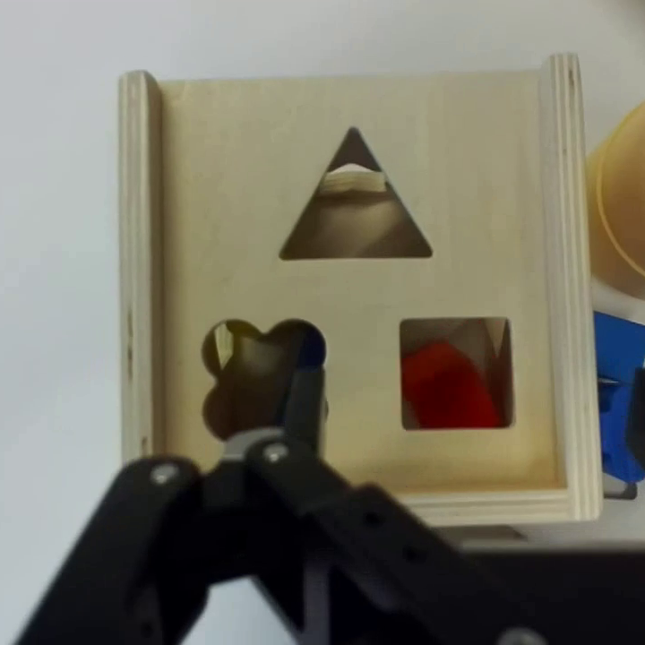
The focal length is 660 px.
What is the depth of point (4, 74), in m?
0.34
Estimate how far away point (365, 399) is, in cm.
20.2
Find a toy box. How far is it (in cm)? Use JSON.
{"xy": [223, 197], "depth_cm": 20.7}
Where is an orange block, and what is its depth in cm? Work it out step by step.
Position in the image: (449, 388)
Endpoints: (424, 346), (462, 428)
Span in pixels = sqrt((462 - 424)**2 + (428 - 346)**2) = 90 px
Actual span ~ 2.9 cm
Depth = focal length * actual span / span in pixels = 660 * 2.9 / 90 = 21.3 cm
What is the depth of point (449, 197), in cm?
20.6
